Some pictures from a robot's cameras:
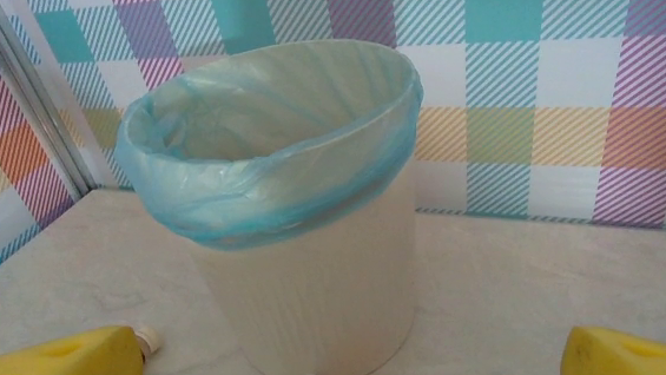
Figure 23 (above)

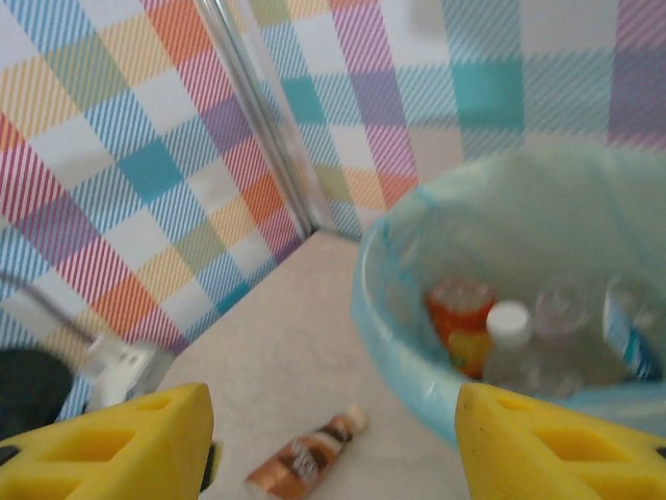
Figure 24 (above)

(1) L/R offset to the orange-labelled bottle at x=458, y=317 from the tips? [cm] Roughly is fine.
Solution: right: 12 cm
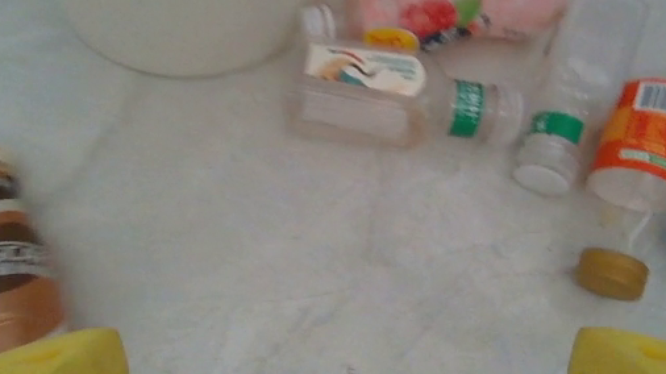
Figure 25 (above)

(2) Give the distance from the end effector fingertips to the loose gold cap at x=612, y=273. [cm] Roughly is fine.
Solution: approx. 28 cm
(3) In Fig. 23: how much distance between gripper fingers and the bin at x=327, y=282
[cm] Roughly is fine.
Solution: approx. 31 cm
